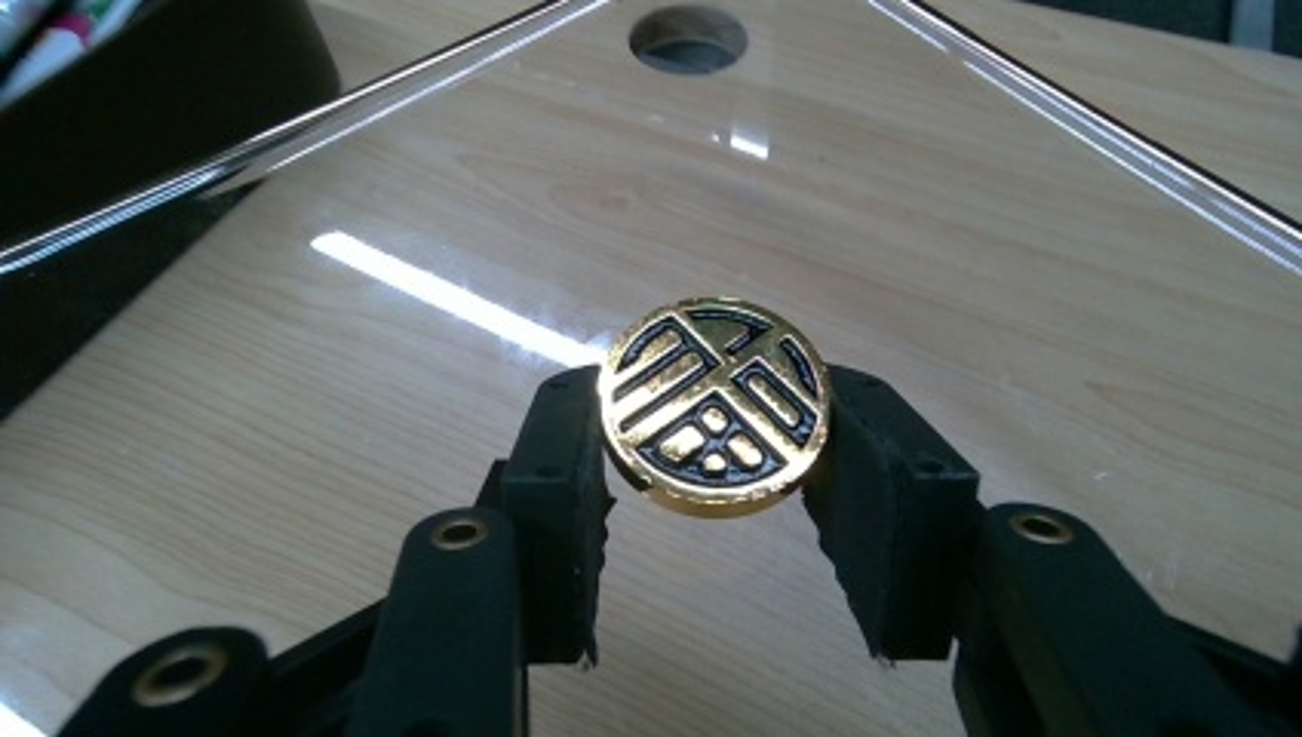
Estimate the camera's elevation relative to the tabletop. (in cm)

The camera is at 17.0cm.

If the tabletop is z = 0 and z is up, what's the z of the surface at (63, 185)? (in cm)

It's 4.1cm up.

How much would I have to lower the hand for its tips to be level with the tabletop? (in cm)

I'd estimate 7.0cm.

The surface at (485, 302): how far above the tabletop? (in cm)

Its height is 0.0cm.

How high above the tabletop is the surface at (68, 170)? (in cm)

It's 4.3cm up.

